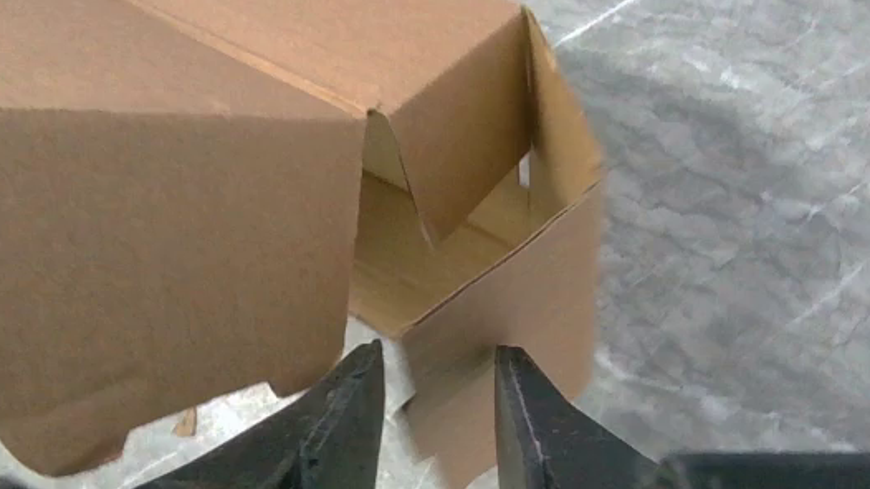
Question: Say the depth of the box near column 169, row 124.
(a) 31mm (b) 58mm (c) 108mm
Answer: c

Question: In which direction and by how much should the end effector translate sideways to align with the box near column 169, row 124?
(a) left by 39mm (b) right by 39mm
Answer: a

